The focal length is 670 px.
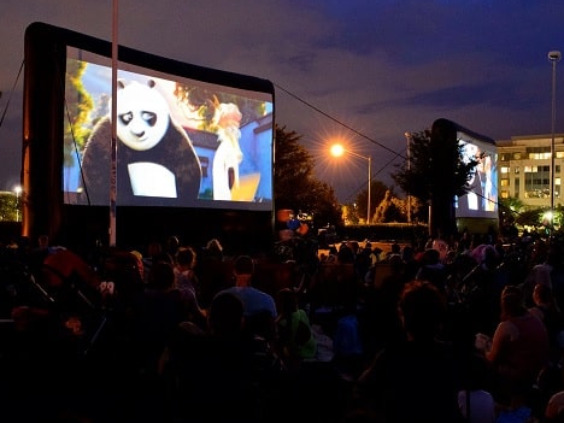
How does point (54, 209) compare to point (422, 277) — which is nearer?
point (422, 277)

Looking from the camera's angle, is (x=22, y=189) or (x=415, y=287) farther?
(x=22, y=189)

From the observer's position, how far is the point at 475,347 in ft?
21.3

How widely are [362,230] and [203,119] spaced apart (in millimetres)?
16503

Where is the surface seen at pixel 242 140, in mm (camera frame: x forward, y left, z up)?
(23635, 1380, 2502)

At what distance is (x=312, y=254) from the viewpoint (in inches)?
614

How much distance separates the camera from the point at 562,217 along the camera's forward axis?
62915 mm

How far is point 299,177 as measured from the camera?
48135 millimetres

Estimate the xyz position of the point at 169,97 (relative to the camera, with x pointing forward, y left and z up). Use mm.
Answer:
(20710, 3483, 3538)

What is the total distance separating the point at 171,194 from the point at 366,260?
8.83 m

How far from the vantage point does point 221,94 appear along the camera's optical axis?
899 inches

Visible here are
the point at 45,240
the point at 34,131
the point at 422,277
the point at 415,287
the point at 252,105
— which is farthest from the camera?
the point at 252,105

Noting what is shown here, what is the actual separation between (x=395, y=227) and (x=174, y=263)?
2787 cm

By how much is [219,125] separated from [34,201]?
7.39 metres

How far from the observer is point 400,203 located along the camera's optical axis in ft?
156

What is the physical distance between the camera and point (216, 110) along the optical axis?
2247 centimetres

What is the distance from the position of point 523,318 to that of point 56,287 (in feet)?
19.6

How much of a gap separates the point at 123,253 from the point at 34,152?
28.2ft

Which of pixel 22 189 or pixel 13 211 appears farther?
pixel 13 211

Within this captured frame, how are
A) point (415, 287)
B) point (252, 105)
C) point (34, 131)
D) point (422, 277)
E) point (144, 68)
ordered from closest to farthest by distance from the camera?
point (415, 287), point (422, 277), point (34, 131), point (144, 68), point (252, 105)

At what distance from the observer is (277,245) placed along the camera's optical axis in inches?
917

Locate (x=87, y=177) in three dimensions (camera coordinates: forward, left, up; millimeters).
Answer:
(18443, 5333, 927)

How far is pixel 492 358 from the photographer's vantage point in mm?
5525
